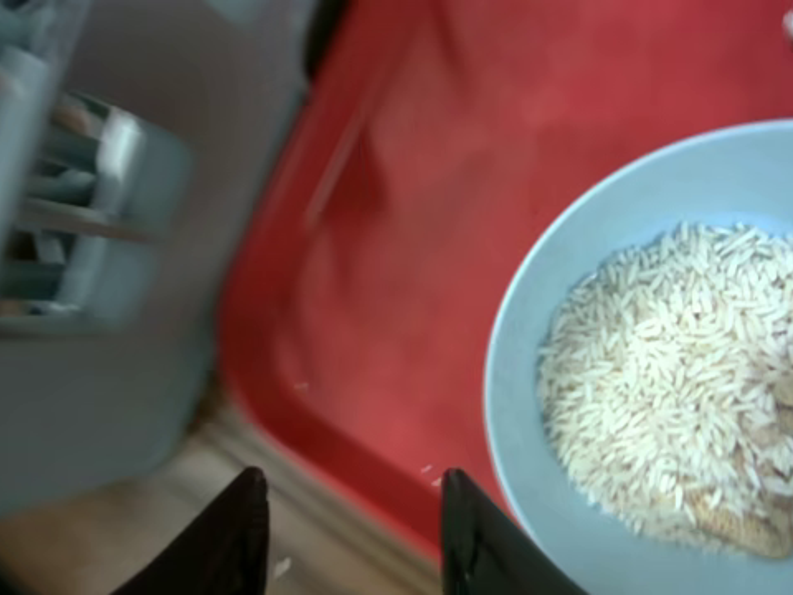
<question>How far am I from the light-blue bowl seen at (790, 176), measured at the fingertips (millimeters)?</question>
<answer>125 millimeters</answer>
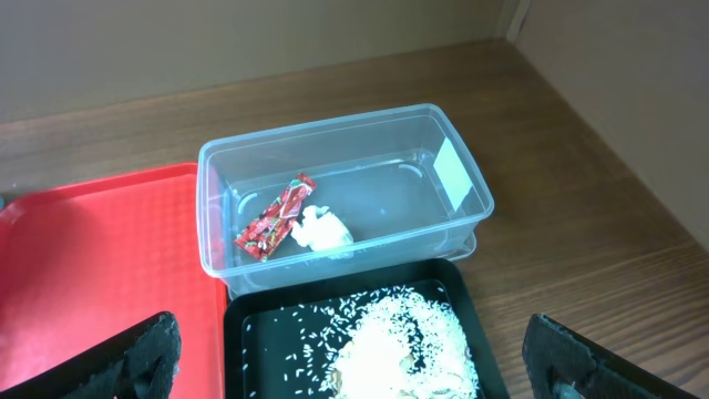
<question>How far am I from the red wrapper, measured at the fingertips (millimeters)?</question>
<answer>383 millimeters</answer>
